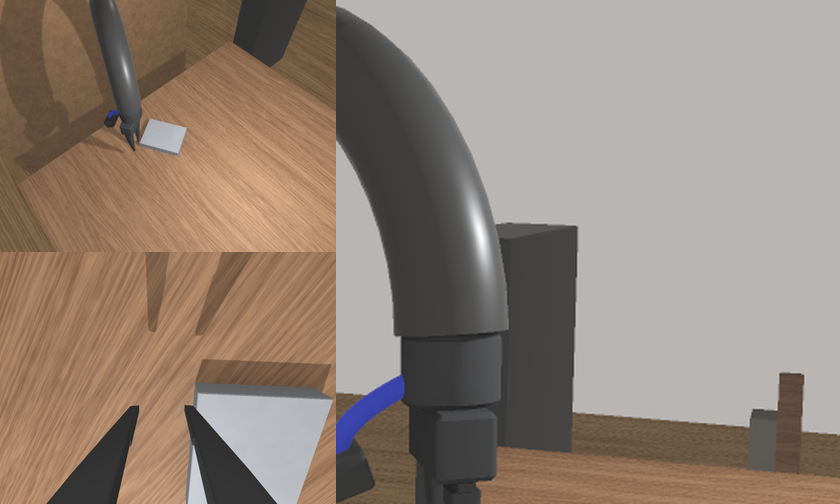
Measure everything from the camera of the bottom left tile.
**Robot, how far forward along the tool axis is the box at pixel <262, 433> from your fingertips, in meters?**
Something like 0.019 m.

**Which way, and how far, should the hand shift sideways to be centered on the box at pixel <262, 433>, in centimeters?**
9.0 cm right, more or less.

